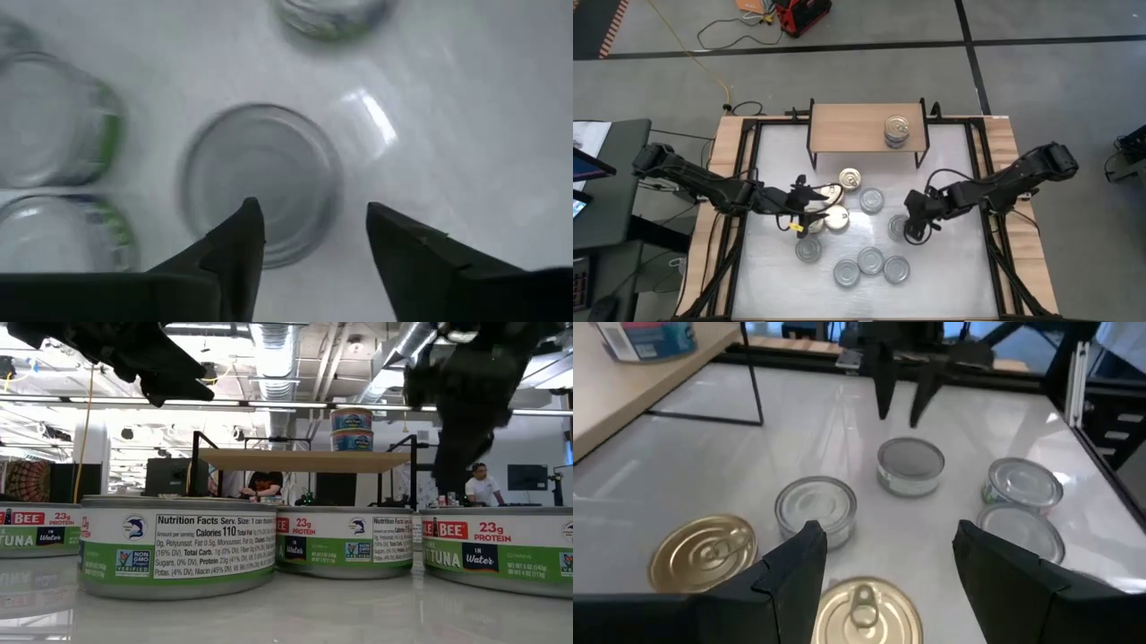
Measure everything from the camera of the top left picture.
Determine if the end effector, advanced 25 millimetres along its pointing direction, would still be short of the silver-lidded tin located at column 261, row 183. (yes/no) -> yes
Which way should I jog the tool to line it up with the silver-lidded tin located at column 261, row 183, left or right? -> left
